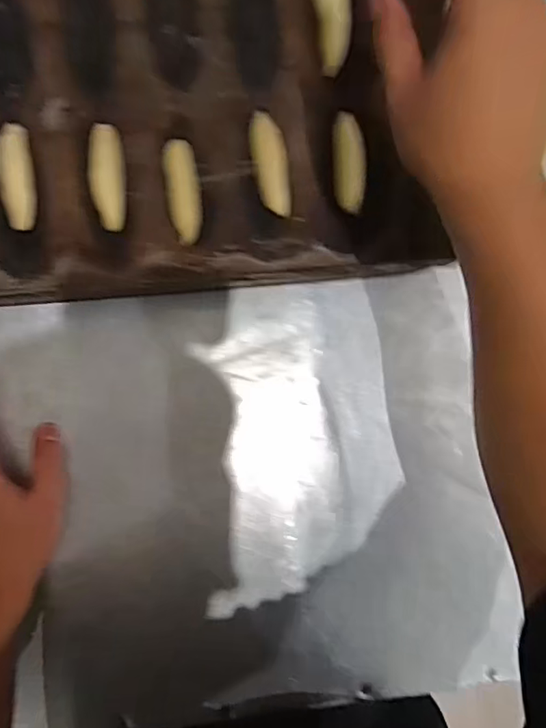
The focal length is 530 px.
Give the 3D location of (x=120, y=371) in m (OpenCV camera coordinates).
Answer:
(-0.118, 0.007, 0.402)

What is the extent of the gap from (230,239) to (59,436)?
19.7 centimetres

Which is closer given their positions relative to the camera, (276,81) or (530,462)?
(530,462)

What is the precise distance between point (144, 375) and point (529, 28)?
0.300 m

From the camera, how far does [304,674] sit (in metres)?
0.413

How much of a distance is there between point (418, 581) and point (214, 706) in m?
0.194

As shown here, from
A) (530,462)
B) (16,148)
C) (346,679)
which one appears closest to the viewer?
(530,462)

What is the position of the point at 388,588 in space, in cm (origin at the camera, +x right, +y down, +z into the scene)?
(9.5, 18.8, 43.6)

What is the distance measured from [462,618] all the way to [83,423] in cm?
34.5

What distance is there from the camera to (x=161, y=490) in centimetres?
40.5

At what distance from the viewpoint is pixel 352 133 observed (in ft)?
1.384

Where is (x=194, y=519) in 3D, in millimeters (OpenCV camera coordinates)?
(-63, 124, 409)

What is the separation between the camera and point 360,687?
0.422m

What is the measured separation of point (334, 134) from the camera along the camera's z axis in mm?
425

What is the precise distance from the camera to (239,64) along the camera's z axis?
423 millimetres

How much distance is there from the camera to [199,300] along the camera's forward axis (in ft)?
1.361

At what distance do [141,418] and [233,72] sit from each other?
0.881ft

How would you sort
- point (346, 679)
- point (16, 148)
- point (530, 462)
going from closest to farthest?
point (530, 462) → point (16, 148) → point (346, 679)

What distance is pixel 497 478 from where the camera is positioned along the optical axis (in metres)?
0.310

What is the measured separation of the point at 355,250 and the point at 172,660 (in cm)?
35.4

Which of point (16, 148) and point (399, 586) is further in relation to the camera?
point (399, 586)

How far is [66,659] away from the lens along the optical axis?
1.229 feet
